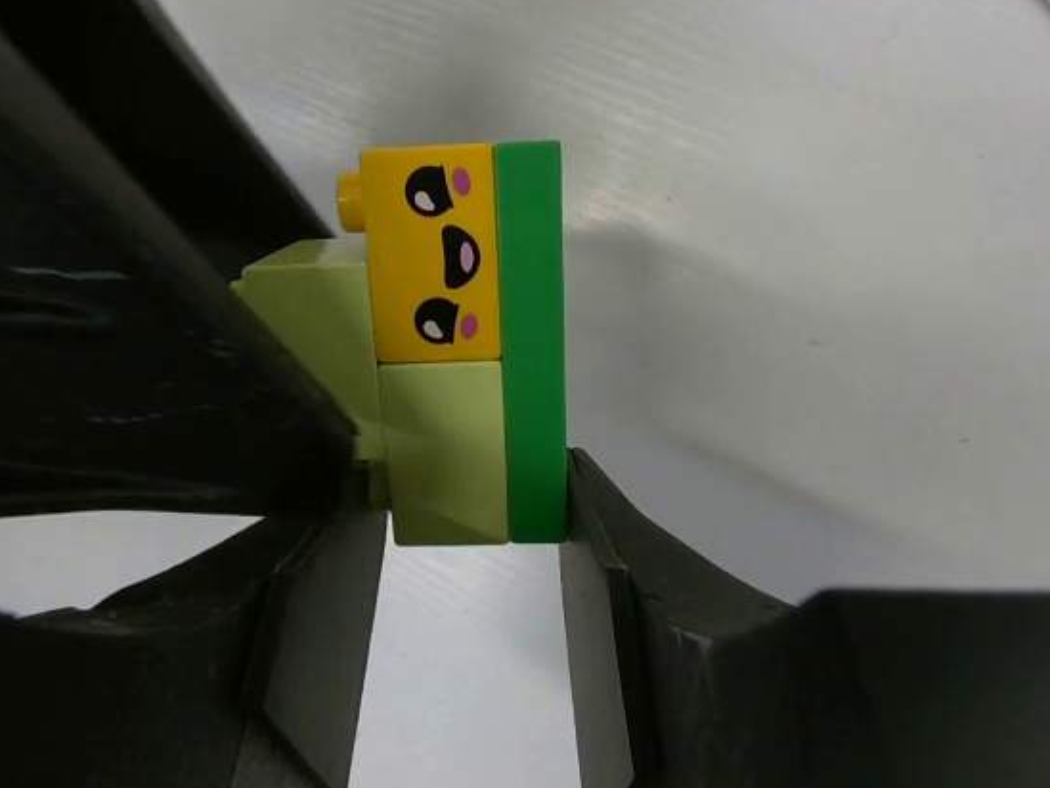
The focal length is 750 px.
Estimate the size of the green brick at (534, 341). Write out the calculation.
Physical size ≈ 6.3 cm
Endpoints: (526, 141), (542, 541)
Size in the image = √((542 − 526)² + (541 − 141)²) = 400 px
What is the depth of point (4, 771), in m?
0.040
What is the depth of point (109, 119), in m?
0.130
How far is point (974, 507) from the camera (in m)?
0.199
